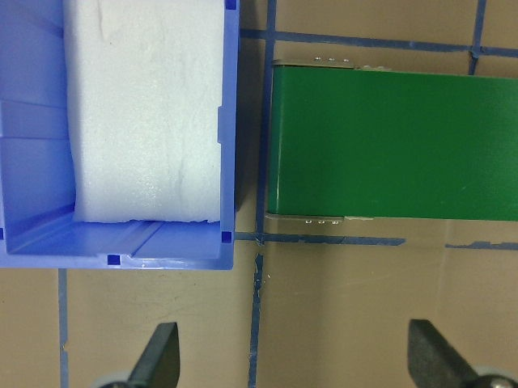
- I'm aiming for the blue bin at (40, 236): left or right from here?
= left
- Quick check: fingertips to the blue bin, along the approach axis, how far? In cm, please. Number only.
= 19.9
